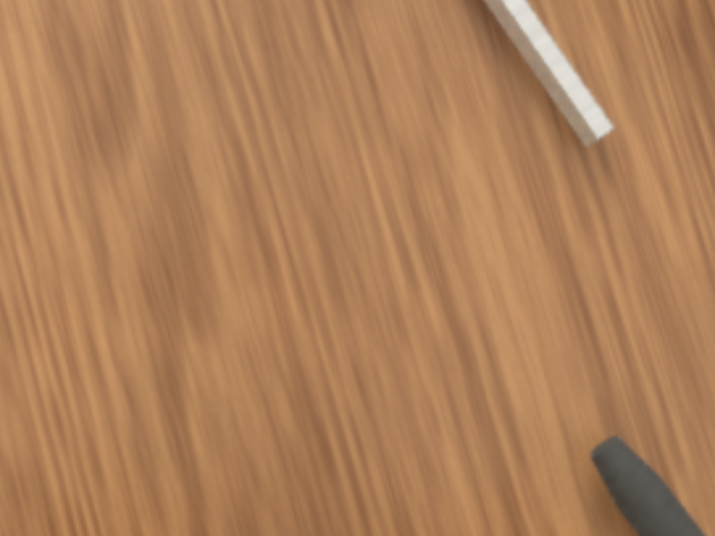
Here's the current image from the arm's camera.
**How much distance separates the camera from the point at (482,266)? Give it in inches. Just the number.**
5.7

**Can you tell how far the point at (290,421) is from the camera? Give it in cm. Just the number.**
14.1

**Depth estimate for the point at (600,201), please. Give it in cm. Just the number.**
14.9

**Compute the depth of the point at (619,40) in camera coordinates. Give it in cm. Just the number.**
15.1

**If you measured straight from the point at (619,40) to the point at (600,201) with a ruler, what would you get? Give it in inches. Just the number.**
0.9

